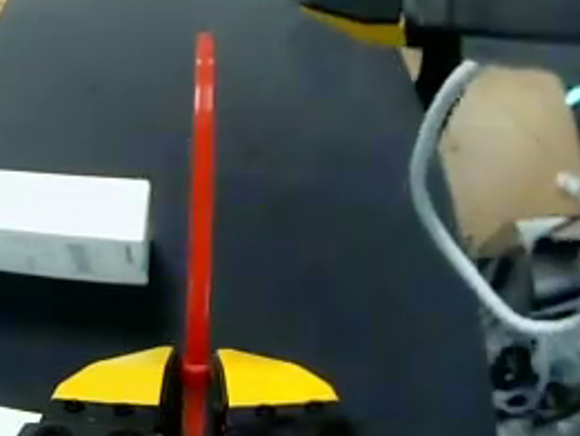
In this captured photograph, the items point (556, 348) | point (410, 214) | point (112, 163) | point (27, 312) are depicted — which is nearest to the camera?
point (27, 312)

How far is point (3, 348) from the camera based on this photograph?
400 mm

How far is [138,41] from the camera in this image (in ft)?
2.126

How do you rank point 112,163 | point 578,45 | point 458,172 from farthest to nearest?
1. point 458,172
2. point 112,163
3. point 578,45

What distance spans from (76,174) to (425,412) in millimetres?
486

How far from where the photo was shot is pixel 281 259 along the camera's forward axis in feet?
1.734

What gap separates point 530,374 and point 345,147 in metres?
0.972

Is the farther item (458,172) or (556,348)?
(458,172)

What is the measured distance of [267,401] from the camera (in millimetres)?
85

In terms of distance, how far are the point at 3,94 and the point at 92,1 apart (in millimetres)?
246

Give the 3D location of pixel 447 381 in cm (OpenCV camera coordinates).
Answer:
(18.5, 19.0, 50.0)

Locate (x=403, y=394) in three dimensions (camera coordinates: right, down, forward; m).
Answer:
(0.129, 0.194, 0.482)

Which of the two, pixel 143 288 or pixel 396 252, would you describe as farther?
pixel 396 252

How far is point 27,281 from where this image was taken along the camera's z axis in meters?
0.441

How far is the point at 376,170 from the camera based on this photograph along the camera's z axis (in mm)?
625

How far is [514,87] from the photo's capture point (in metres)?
2.147

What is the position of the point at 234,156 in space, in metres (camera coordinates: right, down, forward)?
(-0.069, -0.076, 0.582)

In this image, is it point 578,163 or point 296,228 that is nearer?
point 296,228

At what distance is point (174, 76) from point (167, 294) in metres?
0.319

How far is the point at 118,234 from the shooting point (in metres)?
0.379

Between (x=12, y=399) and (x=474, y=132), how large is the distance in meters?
1.927

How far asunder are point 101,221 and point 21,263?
12.3cm

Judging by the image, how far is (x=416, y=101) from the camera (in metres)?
0.715
